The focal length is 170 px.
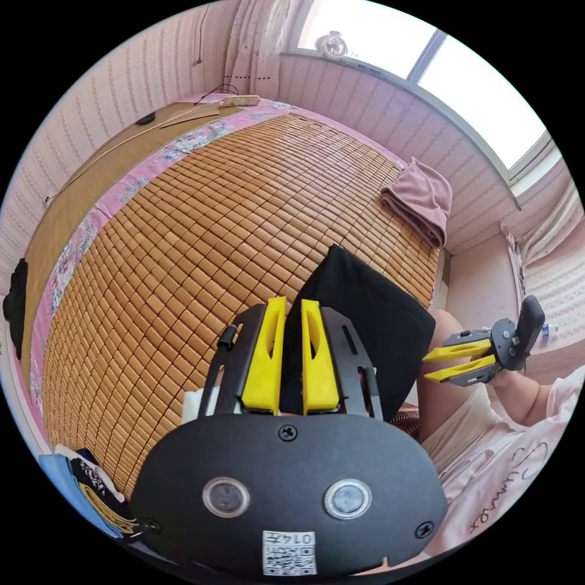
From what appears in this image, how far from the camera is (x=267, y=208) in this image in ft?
1.22

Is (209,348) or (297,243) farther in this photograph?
(297,243)

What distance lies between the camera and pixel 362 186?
45.3 centimetres

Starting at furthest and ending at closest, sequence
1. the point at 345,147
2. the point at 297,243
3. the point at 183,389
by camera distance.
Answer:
1. the point at 345,147
2. the point at 297,243
3. the point at 183,389

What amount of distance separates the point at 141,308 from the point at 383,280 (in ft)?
1.64

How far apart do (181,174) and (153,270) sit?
0.32 m

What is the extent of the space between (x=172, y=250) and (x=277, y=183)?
0.31 meters

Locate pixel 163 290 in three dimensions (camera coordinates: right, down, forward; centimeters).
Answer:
(-26.5, -1.5, 28.7)

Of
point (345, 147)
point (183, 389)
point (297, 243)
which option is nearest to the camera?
point (183, 389)

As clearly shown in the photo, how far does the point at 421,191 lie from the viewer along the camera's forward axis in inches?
16.29

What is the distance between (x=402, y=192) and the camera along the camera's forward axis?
41.7 centimetres

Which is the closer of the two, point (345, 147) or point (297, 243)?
point (297, 243)

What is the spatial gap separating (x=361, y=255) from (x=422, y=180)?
1.439 feet

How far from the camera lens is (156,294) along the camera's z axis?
0.28 meters

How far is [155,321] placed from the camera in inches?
10.66

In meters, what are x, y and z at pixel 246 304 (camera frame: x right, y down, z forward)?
(-0.089, 0.011, 0.311)

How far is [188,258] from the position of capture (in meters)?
0.31

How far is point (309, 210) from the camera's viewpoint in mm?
388

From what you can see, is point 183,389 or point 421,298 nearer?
point 183,389

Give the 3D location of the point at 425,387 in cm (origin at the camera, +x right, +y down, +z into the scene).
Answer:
(32.9, 22.4, 31.9)

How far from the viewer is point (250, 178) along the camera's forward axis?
0.39m

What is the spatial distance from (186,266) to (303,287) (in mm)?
244

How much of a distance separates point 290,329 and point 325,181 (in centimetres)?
42.5
